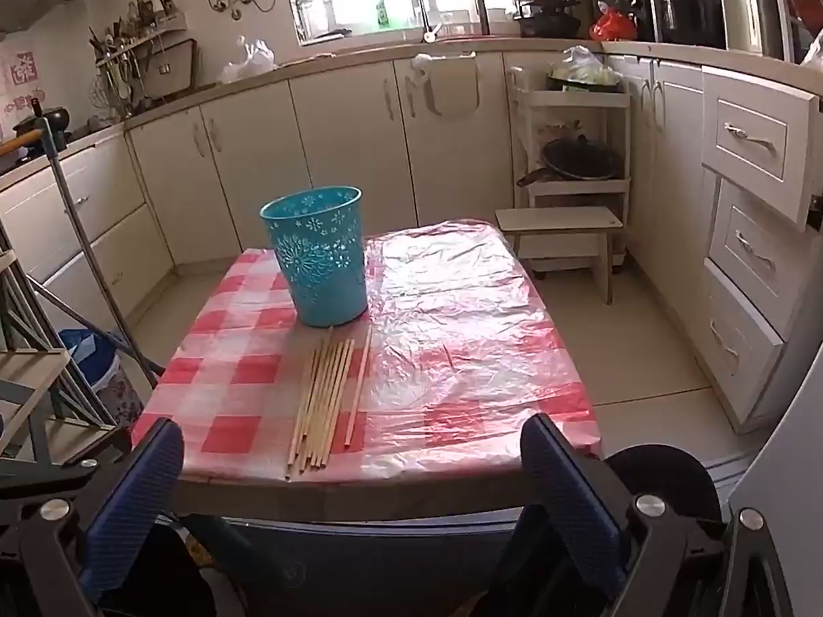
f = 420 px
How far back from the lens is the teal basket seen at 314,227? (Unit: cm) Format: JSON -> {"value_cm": 47.2}
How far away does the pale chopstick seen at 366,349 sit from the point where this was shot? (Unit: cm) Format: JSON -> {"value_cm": 50.1}
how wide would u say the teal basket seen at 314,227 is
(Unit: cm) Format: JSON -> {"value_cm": 11.0}
